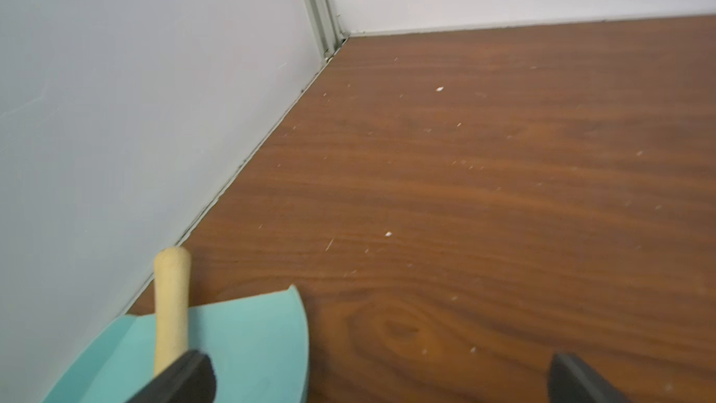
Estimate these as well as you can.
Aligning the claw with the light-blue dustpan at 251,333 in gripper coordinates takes 7.3 cm to the left and 9.0 cm down.
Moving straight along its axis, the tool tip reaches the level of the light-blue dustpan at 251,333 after 7.9 cm.
